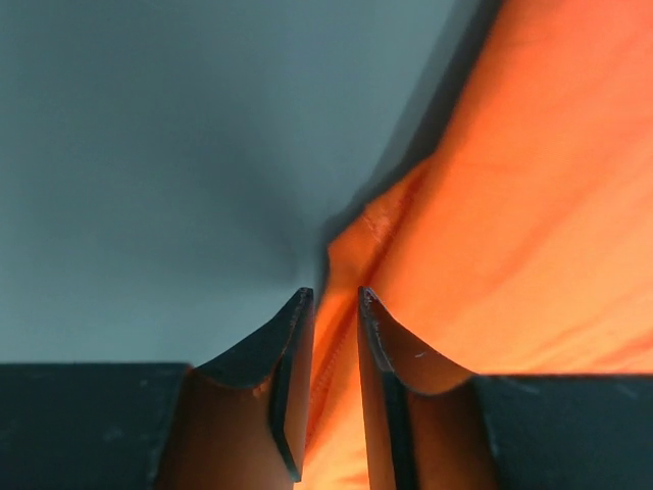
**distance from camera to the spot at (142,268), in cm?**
~13.4 cm

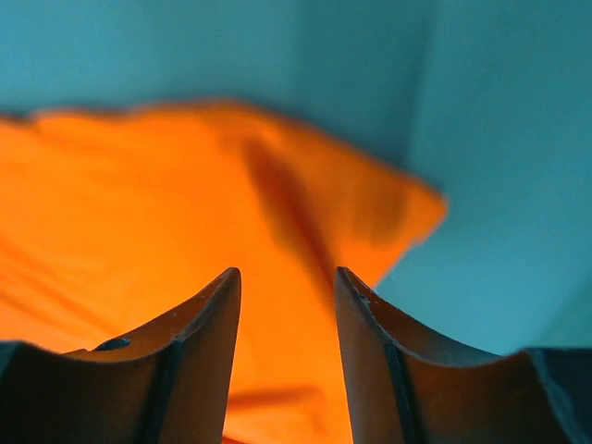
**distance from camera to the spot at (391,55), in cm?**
~11.9 cm

